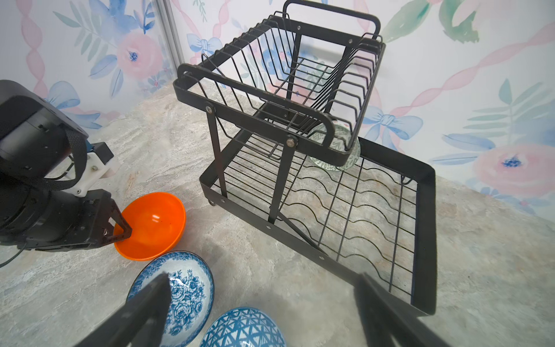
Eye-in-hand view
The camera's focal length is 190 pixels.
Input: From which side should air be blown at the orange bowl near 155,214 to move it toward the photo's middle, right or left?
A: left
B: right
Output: A
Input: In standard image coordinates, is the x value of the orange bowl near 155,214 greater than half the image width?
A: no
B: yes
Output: A
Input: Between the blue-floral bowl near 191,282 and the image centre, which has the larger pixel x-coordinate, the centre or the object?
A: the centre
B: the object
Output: A
